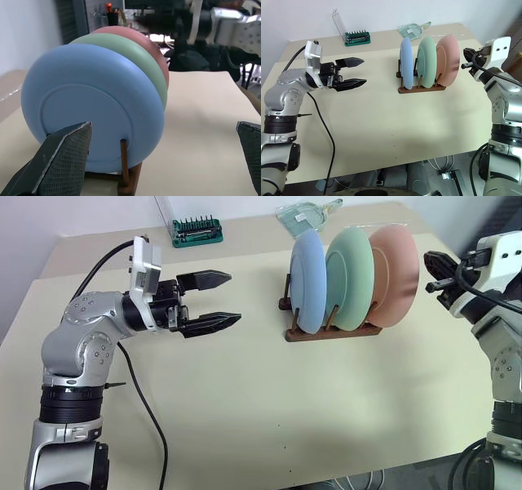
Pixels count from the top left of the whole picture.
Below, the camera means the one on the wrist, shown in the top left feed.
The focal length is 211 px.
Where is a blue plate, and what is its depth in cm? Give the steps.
Location: (91, 106)
Edge pixels: (30, 69), (156, 144)
Apparent size = sqrt((156 - 30)**2 + (144 - 69)**2) = 147 px
Physical size ~ 17.6 cm
Depth = focal length * physical size / apparent size = 211 * 17.6 / 147 = 25.3 cm
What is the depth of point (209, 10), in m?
0.375
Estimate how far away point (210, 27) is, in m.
0.364
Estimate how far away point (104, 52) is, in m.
0.225
